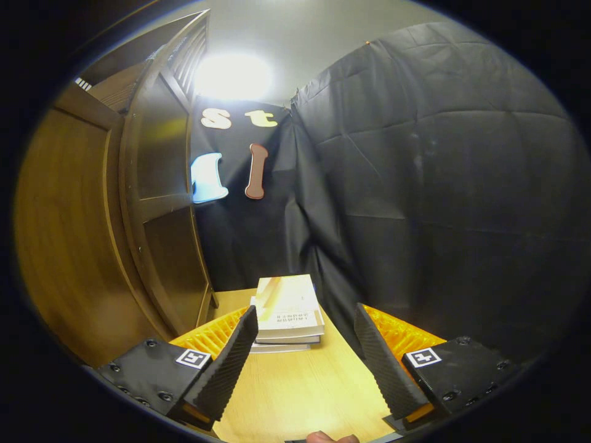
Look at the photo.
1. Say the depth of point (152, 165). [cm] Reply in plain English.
It's roughly 27.0 cm from the lens.
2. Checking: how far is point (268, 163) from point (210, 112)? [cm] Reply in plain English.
That's roughly 56.7 cm.
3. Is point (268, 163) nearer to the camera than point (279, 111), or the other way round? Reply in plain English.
Point (268, 163) is closer.
